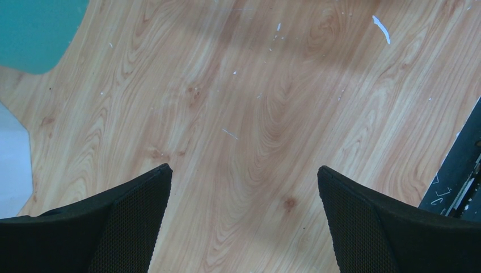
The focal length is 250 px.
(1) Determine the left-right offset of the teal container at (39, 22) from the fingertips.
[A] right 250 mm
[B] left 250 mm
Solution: B
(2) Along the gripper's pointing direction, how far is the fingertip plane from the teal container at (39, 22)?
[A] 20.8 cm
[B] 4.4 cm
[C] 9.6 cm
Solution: A
